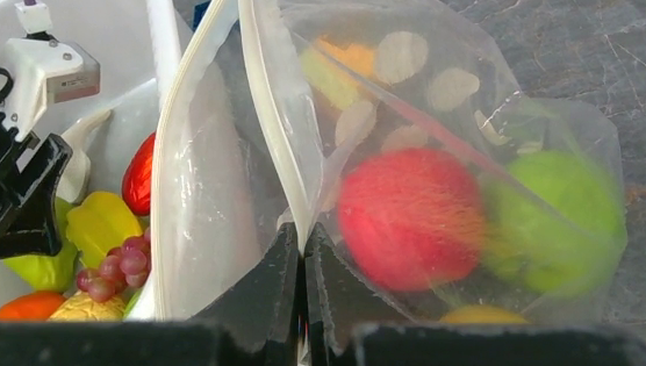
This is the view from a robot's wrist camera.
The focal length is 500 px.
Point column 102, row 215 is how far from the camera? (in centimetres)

approximately 40.1 cm

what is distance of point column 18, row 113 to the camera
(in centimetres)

approximately 32.1 cm

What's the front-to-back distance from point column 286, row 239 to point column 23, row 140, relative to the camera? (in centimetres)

approximately 19.9 cm

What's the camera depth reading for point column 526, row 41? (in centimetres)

approximately 37.7 cm

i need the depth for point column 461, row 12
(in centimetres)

approximately 40.7 cm

